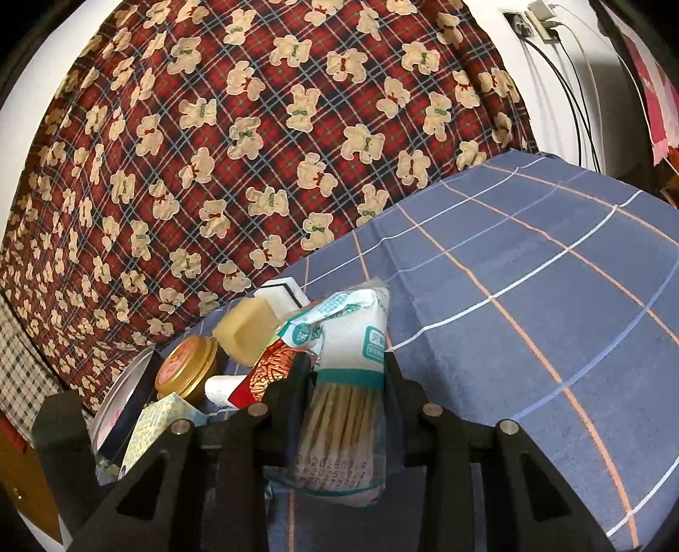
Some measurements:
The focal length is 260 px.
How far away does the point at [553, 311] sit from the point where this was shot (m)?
About 0.136 m.

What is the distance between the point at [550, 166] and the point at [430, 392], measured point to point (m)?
About 0.369 m.

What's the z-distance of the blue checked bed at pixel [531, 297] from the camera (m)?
About 0.156 m.

